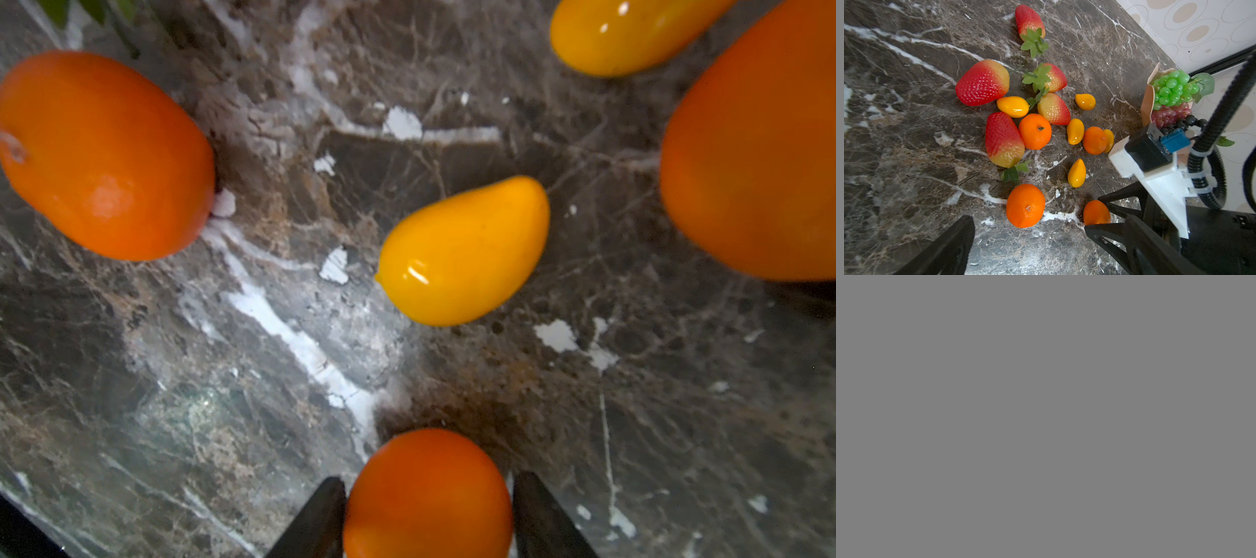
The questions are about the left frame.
> Is the clamped tangerine at (427, 524) less than 3.3 centimetres from where the fingers end?
yes
